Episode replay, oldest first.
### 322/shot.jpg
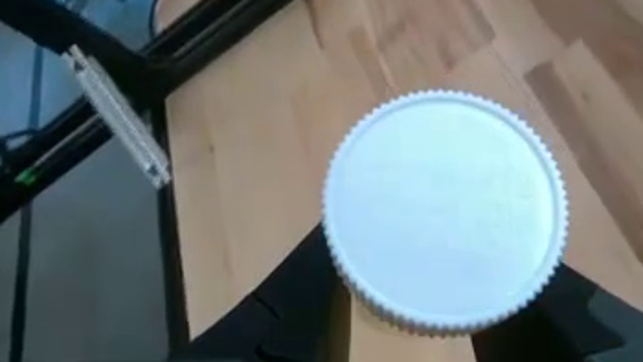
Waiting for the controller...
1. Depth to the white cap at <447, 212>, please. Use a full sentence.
The camera is separated from the white cap at <447, 212> by 0.065 m.
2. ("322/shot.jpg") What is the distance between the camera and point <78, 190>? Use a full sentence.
From the lens, point <78, 190> is about 2.234 m away.
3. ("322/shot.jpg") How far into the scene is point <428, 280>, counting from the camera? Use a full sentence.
The camera is separated from point <428, 280> by 0.064 m.
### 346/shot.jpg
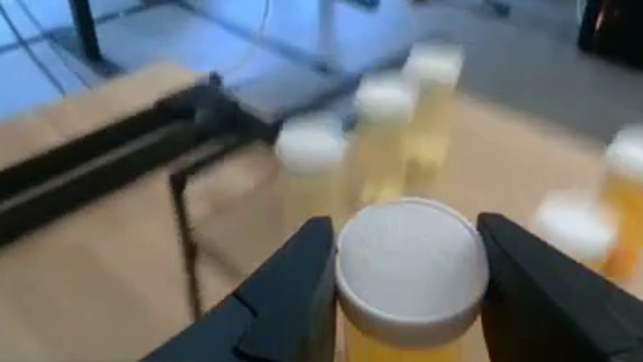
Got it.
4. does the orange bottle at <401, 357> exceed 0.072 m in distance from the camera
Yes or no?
yes
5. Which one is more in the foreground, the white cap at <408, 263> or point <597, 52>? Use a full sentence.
Between the white cap at <408, 263> and point <597, 52>, the one closer to the camera is the white cap at <408, 263>.
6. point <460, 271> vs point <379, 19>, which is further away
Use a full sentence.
Between point <379, 19> and point <460, 271>, the one that lies farther from the camera is point <379, 19>.
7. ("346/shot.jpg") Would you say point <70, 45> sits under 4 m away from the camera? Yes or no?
yes
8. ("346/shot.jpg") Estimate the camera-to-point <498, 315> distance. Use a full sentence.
The range from the camera to point <498, 315> is 0.088 m.
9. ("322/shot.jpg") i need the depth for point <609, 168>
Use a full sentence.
Measured from the camera, point <609, 168> is 0.334 m away.
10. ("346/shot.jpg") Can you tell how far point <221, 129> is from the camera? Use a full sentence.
Point <221, 129> has a depth from the camera of 0.596 m.
